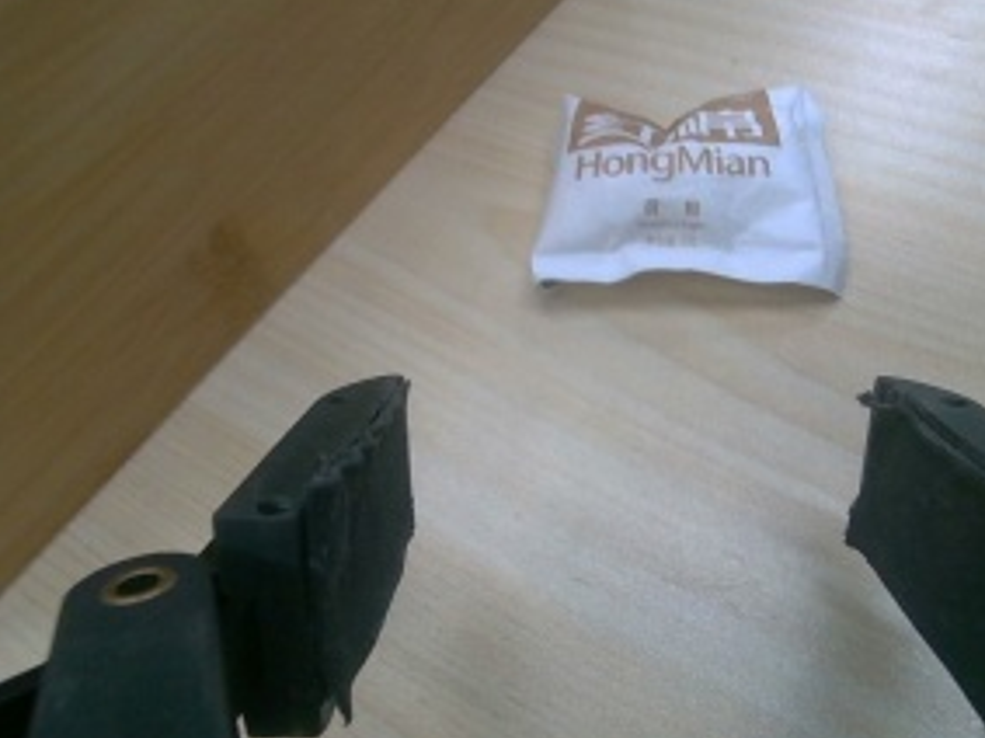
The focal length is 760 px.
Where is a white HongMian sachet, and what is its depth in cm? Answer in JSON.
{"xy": [690, 186], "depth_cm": 14.1}
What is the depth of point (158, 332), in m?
0.14
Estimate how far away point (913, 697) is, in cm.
10.7
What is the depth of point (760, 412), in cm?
13.2
